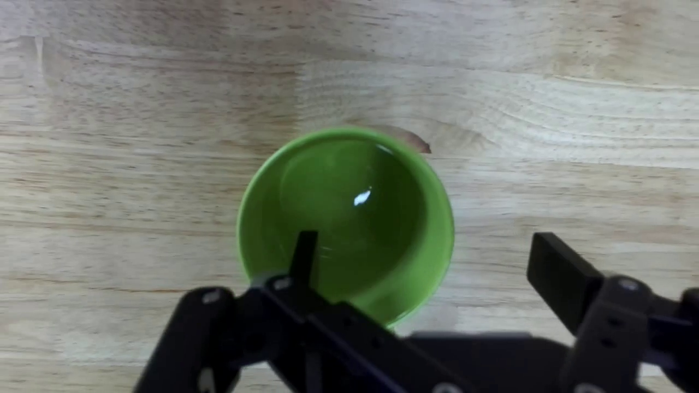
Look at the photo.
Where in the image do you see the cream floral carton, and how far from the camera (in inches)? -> This image doesn't seem to have a cream floral carton in it.
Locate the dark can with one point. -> I don't see any dark can in this image.
What's the distance to the glossy lime-green cylindrical mug from the camera position? -> Roughly 9.5 inches.
